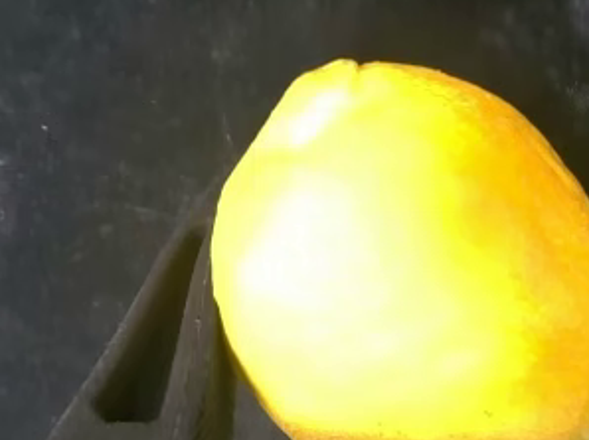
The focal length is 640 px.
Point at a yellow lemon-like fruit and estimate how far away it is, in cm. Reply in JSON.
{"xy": [425, 287], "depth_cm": 8.0}
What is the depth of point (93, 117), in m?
0.116
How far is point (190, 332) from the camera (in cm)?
9.0
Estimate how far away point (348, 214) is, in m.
0.081
